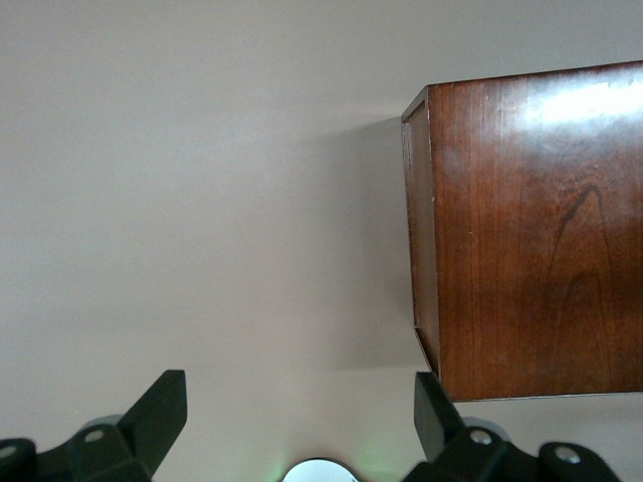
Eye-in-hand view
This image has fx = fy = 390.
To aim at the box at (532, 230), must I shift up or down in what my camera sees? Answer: up
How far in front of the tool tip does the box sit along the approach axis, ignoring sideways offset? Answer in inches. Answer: ~9.4 in
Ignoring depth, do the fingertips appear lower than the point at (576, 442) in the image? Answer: no
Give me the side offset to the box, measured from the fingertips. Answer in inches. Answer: right 8.8 in
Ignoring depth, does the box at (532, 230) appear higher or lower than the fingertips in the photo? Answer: higher
